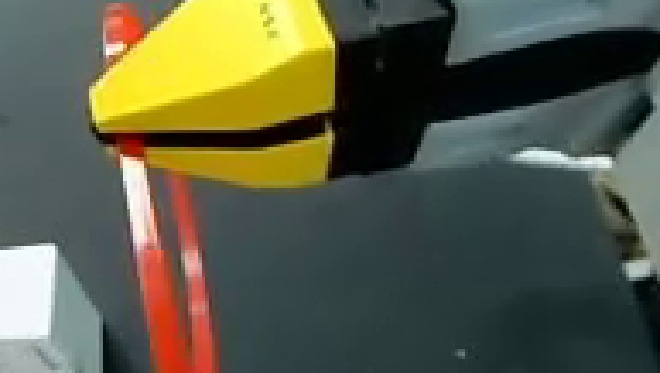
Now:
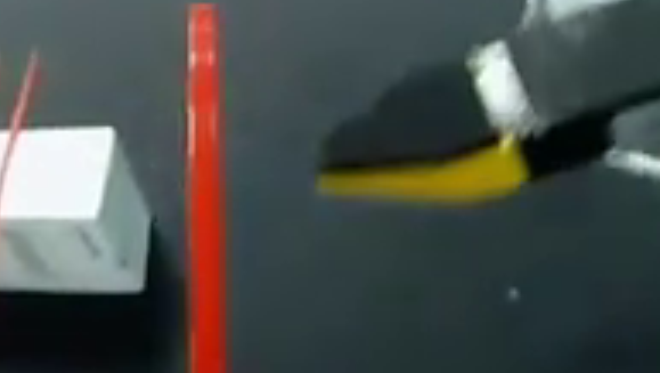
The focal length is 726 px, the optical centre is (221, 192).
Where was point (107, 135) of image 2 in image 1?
[49, 251]
